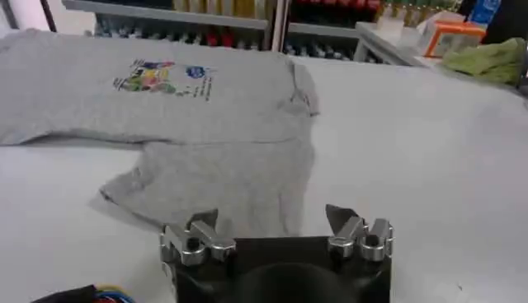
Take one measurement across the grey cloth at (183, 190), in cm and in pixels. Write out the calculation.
Real size ~ 19.0 cm
Edge pixels: (103, 194), (305, 185)
Size in the image = sqrt((305 - 103)**2 + (194 - 185)**2) = 202 px
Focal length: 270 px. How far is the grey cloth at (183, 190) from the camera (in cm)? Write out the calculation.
Depth = focal length * real size / size in the image = 270 * 19.0 / 202 = 25.4 cm
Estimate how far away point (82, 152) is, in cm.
28.7
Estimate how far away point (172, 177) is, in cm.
26.9
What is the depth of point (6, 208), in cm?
22.1
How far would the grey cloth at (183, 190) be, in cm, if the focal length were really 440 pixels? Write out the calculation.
Depth = focal length * real size / size in the image = 440 * 19.0 / 202 = 41.4 cm
